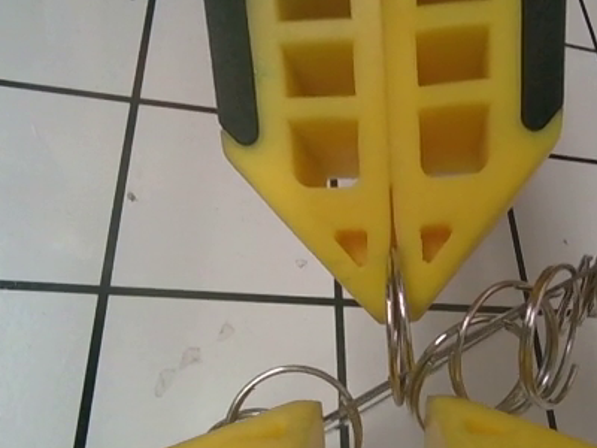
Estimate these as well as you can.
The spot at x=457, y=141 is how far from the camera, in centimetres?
Around 9.1 cm.
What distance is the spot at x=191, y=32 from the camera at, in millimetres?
It's about 327 mm away.
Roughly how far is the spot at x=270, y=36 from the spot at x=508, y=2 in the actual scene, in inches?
Approximately 1.3 in.
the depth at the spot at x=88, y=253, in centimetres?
25.8 cm, roughly.
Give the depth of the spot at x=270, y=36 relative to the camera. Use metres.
I'd say 0.086 m.
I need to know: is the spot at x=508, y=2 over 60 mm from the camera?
yes
